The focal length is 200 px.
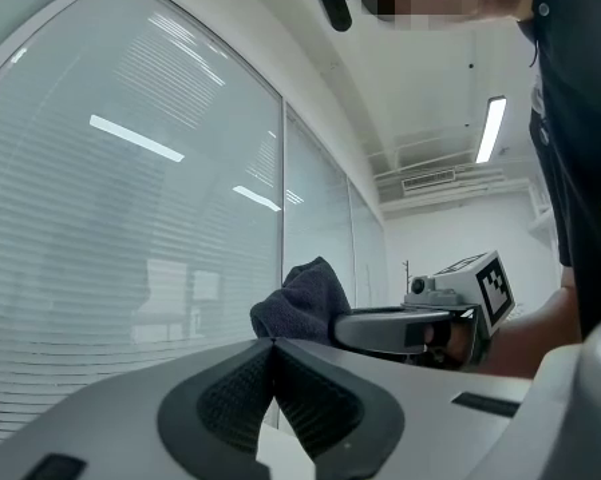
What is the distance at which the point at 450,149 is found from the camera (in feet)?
8.607

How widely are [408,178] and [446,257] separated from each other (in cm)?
136.7

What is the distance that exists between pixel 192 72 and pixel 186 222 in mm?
579

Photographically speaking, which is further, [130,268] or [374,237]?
[374,237]

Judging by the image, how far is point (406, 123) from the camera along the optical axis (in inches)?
93.19

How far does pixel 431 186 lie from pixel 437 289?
3456mm

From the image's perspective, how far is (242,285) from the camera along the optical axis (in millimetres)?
649

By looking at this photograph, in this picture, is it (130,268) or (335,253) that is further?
(335,253)

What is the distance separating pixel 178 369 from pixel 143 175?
53.2 centimetres

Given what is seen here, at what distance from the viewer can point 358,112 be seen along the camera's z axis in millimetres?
2302

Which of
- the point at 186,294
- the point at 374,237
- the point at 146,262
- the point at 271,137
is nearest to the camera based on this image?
the point at 146,262

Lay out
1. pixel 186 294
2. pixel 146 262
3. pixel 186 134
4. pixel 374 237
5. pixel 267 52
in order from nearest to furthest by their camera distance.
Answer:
pixel 146 262 → pixel 186 294 → pixel 186 134 → pixel 267 52 → pixel 374 237

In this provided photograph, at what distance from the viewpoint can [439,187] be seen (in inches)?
113.06

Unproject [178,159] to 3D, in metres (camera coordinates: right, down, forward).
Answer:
(-0.345, -0.235, 0.495)

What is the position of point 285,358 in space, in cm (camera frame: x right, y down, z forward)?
(-0.6, 5.8, 9.0)

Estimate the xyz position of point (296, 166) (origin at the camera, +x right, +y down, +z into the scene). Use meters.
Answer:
(-0.017, -0.408, 1.087)

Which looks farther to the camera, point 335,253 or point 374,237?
point 374,237

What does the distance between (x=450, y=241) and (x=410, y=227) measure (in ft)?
2.221

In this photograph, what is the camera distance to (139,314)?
36.2 cm

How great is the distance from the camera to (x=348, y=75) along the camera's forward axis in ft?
6.058

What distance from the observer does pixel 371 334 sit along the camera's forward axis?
0.471 feet

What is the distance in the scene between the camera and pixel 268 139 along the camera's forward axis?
894 mm

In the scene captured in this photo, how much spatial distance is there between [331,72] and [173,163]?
7.244 ft
